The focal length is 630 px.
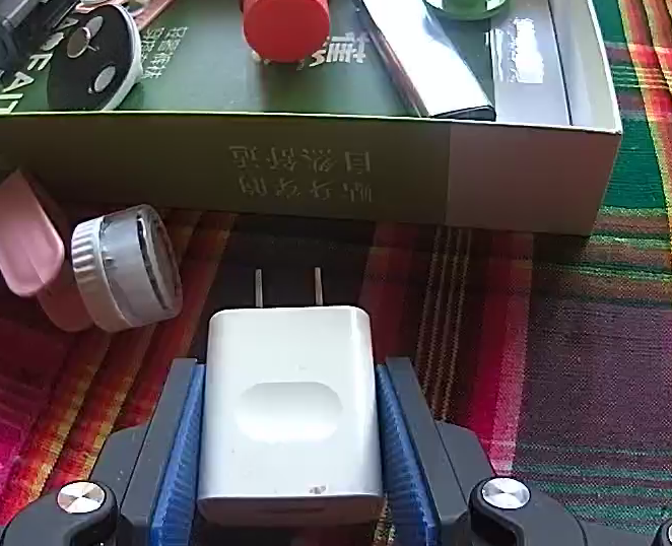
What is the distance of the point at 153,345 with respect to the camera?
144 millimetres

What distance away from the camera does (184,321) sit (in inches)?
5.78

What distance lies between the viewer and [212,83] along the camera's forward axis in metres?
0.195

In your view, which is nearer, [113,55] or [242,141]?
[242,141]

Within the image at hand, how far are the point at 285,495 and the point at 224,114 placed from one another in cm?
8.0

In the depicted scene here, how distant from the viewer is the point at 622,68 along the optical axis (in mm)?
182

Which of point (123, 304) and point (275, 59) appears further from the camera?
point (275, 59)

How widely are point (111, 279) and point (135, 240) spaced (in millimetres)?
10

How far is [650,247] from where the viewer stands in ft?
0.469

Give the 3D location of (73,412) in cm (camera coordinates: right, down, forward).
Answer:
(-6.1, 3.4, 13.5)

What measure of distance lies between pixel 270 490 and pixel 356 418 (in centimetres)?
2.0

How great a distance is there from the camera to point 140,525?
7.4cm

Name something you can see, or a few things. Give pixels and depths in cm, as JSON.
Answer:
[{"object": "silver bar", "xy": [421, 48], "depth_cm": 17.6}, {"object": "green box", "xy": [289, 169], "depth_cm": 14.4}, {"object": "black disc", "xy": [91, 58], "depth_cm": 18.1}, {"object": "white knob", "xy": [127, 271], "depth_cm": 12.8}, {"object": "white charger plug", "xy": [289, 433], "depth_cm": 10.6}]

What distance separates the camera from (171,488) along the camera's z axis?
0.275ft

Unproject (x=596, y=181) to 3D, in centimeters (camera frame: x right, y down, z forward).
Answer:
(5.9, -1.9, 13.0)

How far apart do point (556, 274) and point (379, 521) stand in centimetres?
7.0

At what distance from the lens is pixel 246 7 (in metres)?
0.179

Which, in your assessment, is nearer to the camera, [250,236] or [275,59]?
[250,236]
